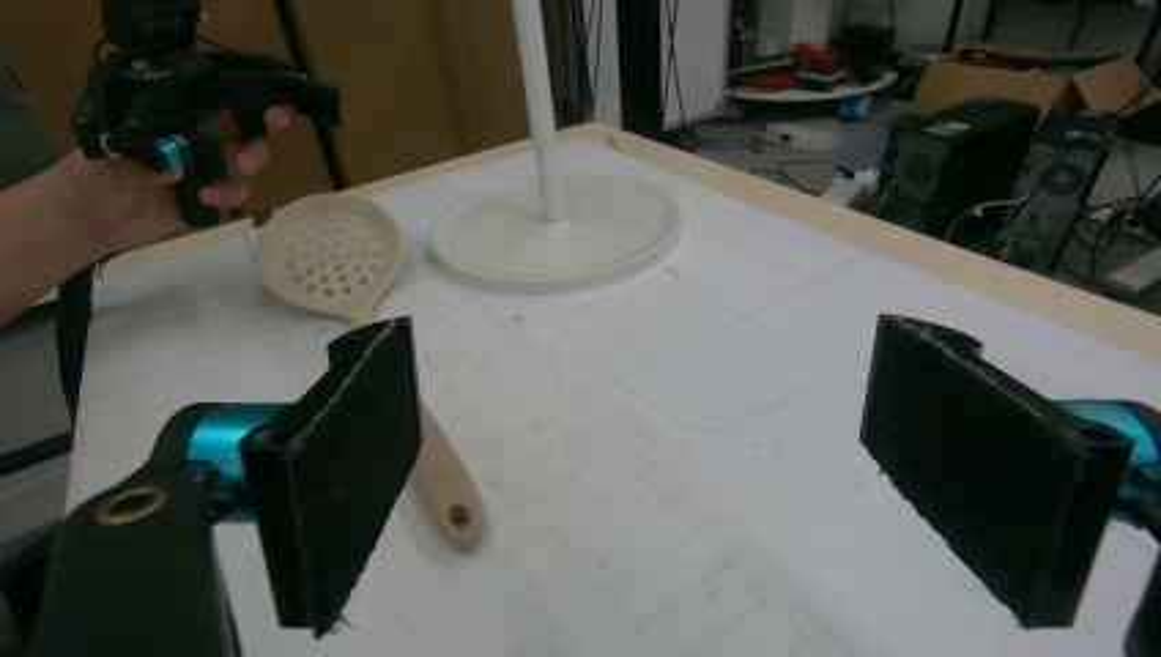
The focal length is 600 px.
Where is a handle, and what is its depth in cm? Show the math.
Pixel: (444, 485)
Opposite edges: (417, 493), (466, 469)
Apparent size = sqrt((466 - 417)**2 + (493 - 469)**2) = 55 px
Real size ~ 2.4 cm
Distance from the camera = focal length * real size / apparent size = 600 * 2.4 / 55 = 26.2 cm
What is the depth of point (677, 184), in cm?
57.1
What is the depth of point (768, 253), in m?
0.446
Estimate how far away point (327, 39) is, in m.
1.479
